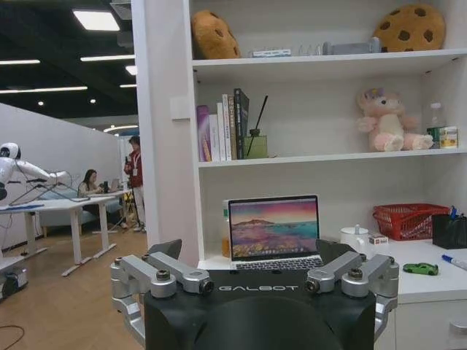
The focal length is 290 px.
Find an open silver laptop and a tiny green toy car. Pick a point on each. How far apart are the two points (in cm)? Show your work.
Open silver laptop: at (274, 232), depth ≈ 95.5 cm
Tiny green toy car: at (421, 268), depth ≈ 78.8 cm
Difference in the image plane ≈ 39.0 cm
Depth difference = 95.5 - 78.8 = 16.7 cm
Distance = √(difference in the image plane² + depth difference²) = √(39.0² + 16.7²) = 42.4 cm
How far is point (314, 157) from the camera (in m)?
1.002
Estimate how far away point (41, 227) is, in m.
4.769
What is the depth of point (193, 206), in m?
1.254
